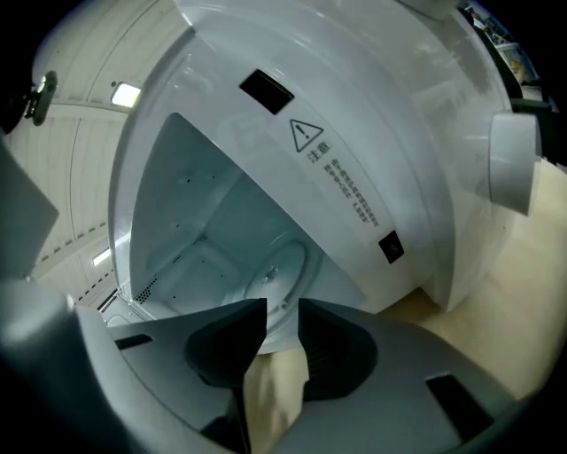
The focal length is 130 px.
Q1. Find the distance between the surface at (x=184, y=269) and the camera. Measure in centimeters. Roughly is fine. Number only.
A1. 26

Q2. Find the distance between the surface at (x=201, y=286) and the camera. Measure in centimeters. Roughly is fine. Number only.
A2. 27

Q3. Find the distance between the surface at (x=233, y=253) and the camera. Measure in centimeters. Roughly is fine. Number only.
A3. 35

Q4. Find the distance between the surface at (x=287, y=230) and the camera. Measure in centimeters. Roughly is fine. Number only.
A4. 30

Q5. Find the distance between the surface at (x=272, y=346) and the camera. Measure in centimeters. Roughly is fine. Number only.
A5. 13

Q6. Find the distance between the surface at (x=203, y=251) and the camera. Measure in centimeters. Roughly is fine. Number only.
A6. 33

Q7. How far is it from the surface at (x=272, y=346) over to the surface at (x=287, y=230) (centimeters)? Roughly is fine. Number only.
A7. 22

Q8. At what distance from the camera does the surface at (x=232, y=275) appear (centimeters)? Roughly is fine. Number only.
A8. 36

